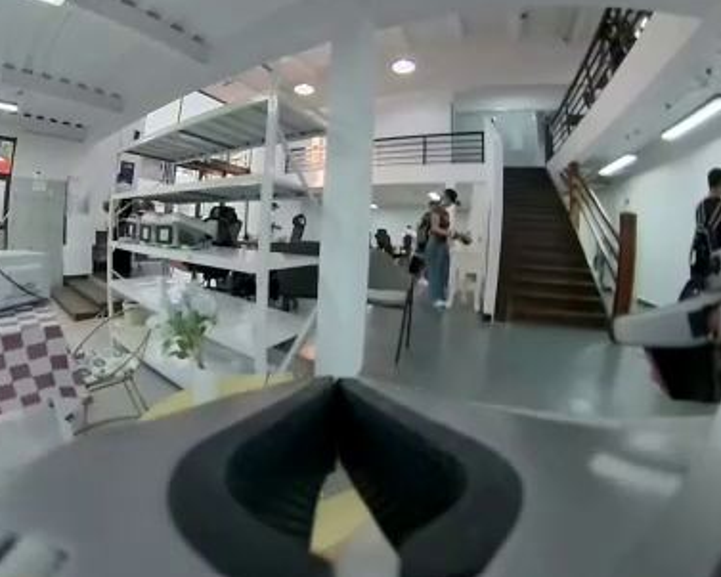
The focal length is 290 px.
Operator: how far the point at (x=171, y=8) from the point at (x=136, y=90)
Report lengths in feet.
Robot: Estimated: 5.9 feet.
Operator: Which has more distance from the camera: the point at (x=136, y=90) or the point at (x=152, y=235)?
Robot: Probably the point at (x=136, y=90).
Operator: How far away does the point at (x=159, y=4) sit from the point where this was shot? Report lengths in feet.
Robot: I'd estimate 3.9 feet.
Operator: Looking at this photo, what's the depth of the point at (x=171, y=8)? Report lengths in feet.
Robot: The depth is 4.1 feet.
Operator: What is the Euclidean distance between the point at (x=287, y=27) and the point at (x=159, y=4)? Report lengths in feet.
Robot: Somewhere around 3.4 feet.
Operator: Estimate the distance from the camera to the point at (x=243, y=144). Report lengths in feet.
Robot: About 6.3 feet.
